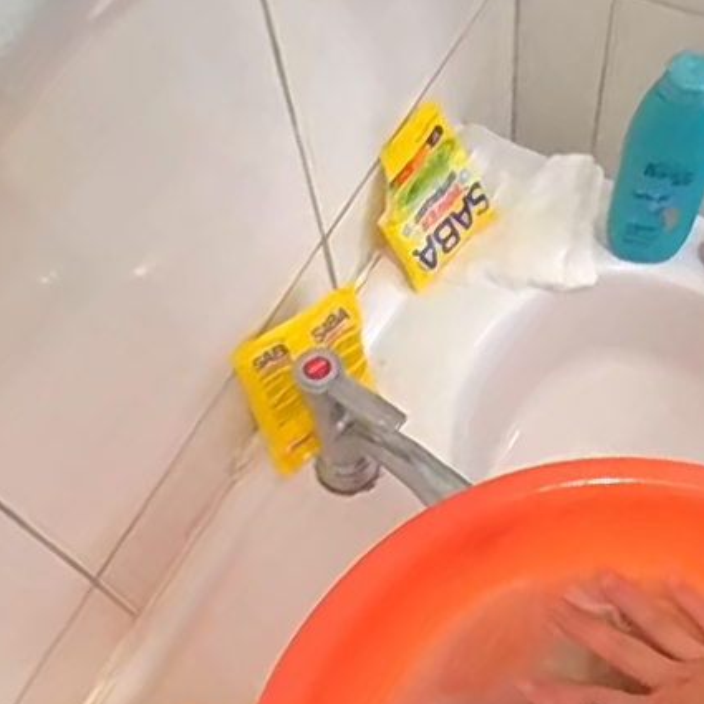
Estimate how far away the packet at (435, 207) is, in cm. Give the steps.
Endpoints: (430, 101), (416, 291)
True size ≈ 13.1 cm
Size in pixels = sqrt((430 - 416)^2 + (291 - 101)^2) = 191 px
Focal length ≈ 940 px
Distance = focal length * true size / size in pixels = 940 * 13.1 / 191 = 64.5 cm
